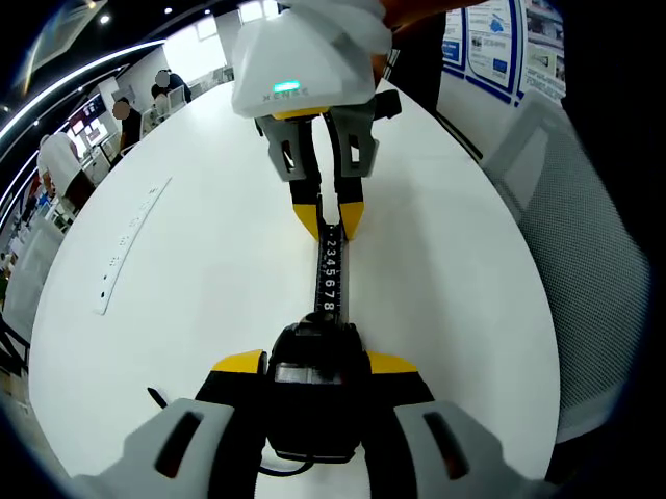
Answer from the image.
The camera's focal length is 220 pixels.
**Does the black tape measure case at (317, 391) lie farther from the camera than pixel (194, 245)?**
no

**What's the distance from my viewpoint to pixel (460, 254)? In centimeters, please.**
19 cm

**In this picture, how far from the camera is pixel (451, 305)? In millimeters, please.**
164 mm

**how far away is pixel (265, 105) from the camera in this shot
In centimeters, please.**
8 cm

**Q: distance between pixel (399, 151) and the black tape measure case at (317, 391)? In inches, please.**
13 in

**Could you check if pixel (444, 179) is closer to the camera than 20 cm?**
no

